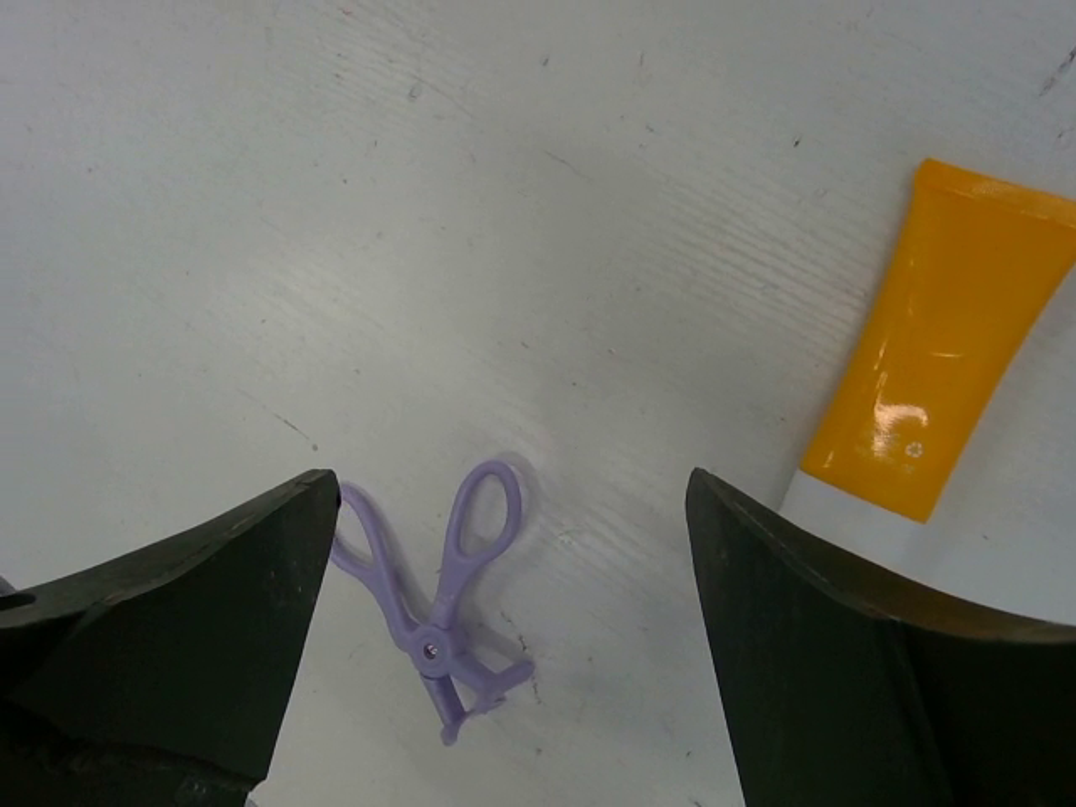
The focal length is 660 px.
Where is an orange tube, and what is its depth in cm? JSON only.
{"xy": [987, 244], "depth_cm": 16.7}
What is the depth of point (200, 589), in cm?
9.0
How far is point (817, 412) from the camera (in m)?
0.195
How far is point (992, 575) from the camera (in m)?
0.185
